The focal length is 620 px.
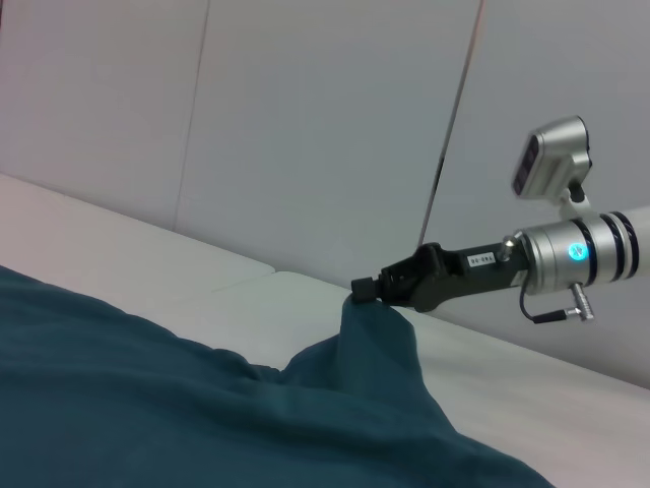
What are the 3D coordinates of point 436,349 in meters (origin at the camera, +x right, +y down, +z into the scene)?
(0.136, 0.117, 0.716)

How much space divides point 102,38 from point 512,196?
26.67 inches

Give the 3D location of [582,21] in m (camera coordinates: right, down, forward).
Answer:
(0.311, -0.267, 0.738)

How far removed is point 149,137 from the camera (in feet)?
3.24

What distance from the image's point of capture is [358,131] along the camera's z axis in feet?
2.82

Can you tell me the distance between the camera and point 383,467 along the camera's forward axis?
42.0cm

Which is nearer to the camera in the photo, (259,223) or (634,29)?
(634,29)

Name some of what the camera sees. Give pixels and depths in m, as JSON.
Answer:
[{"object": "raised cloth", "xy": [371, 347], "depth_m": 0.543}]

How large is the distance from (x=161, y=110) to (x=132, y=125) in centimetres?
6.1

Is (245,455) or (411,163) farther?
(411,163)

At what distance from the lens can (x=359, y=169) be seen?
34.04 inches

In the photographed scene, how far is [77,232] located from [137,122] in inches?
8.95

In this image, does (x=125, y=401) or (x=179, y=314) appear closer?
(x=125, y=401)

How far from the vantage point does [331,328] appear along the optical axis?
703 millimetres

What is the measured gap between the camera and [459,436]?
45.1 centimetres

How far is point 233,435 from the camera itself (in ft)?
1.38

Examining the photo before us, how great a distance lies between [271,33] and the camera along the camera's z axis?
887mm

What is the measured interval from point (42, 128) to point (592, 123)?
85.4 cm
